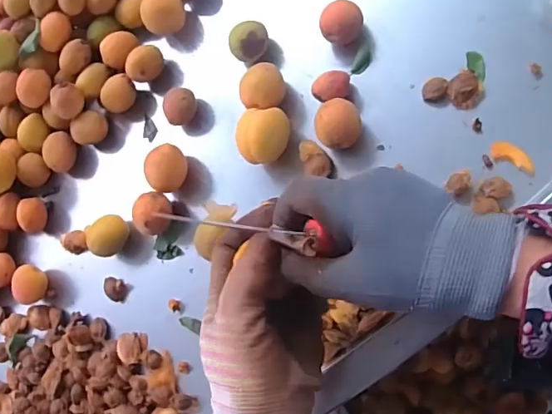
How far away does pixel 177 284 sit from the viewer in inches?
17.00

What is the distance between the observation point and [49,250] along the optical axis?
493 millimetres

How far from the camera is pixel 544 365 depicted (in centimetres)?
25.8

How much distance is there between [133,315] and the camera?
448 millimetres

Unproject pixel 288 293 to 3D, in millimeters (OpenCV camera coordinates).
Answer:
(7, 51, 297)

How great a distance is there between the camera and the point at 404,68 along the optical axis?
40.5cm

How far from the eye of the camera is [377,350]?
0.341m

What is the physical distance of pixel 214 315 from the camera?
0.908ft

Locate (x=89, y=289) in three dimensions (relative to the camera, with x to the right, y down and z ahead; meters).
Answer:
(-0.182, 0.080, 0.472)

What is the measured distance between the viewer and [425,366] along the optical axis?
2.230 ft

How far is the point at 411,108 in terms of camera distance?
0.396 m
